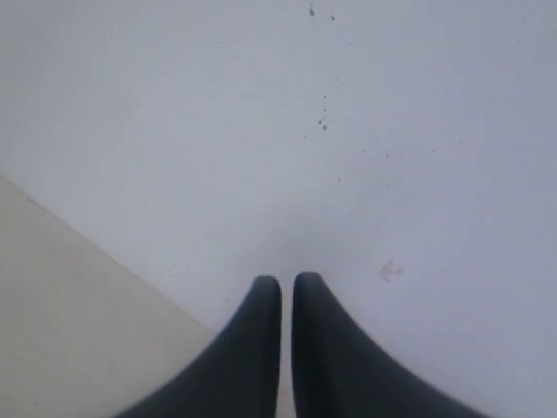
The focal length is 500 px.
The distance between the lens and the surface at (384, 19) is 600 millimeters.
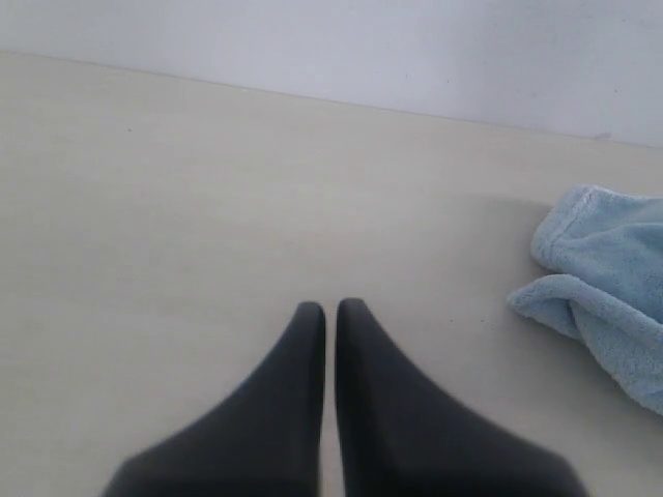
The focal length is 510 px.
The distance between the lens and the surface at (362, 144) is 581 millimeters.
